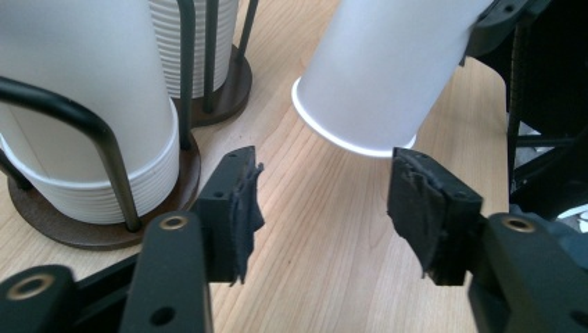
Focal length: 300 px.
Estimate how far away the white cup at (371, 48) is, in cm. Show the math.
Actual span ≈ 5.8 cm
Opposite edges: (330, 25), (441, 88)
Apparent span = √((441 − 330)² + (88 − 25)²) = 128 px
Distance from the camera = focal length × actual span ÷ apparent span = 300 × 5.8 ÷ 128 = 13.6 cm
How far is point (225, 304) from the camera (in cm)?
18.2
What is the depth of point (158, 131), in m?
0.143
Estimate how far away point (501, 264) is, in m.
0.061
